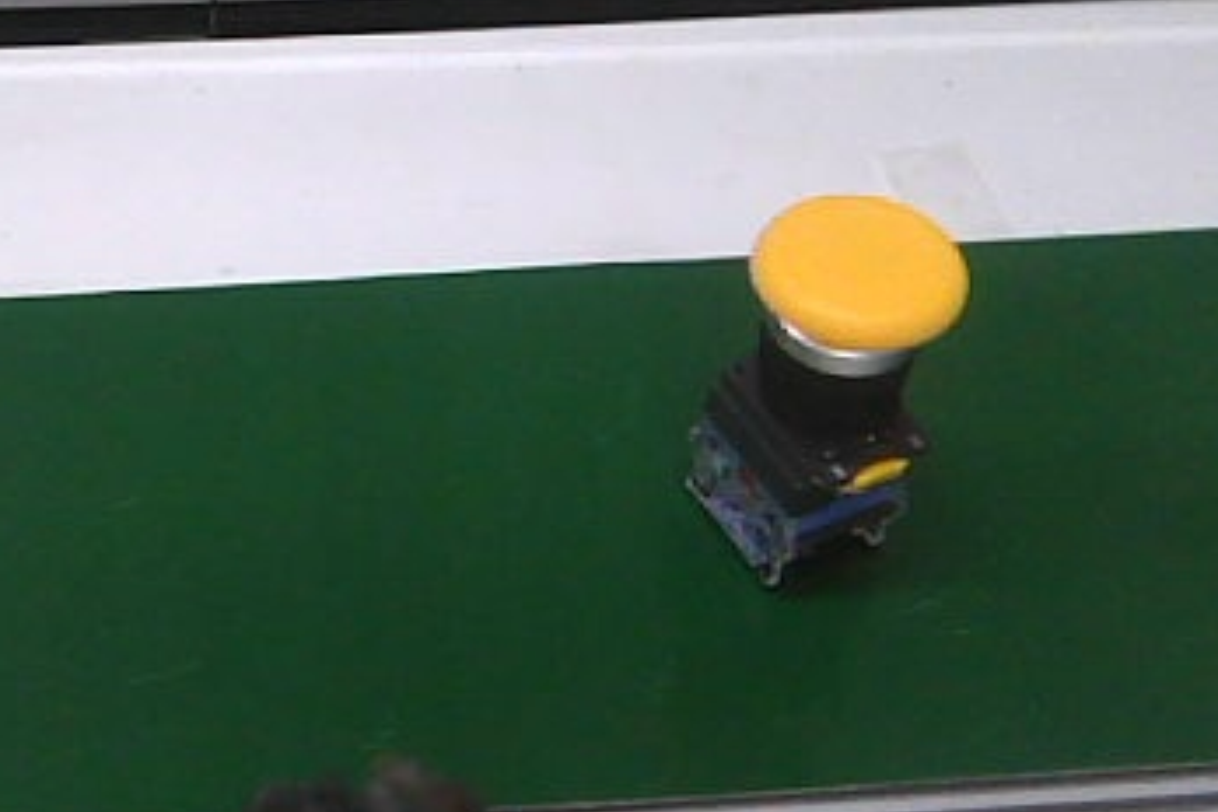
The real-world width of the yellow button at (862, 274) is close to 0.038 metres.
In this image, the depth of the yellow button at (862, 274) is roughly 0.320 metres.
